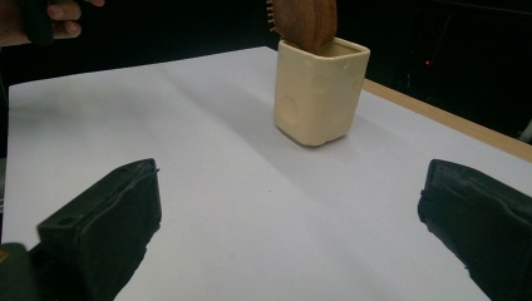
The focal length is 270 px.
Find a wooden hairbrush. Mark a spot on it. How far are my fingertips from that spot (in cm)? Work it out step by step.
Where the fingertips would meet: at (287, 166), depth ≈ 11.2 cm
Wooden hairbrush: at (304, 19), depth ≈ 28.5 cm
Forward = object depth - fingertip depth = 28.5 - 11.2 = 17.3 cm
Right of the fingertips ≈ 3.2 cm
Down from the fingertips ≈ -14.4 cm
Total distance = sqrt(forward^2 + right^2 + down^2) = sqrt(17.3^2 + 3.2^2 + (-14.4)^2) = 22.7 cm
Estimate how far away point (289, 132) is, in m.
0.336
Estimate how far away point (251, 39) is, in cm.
78.0
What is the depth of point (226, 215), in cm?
24.2
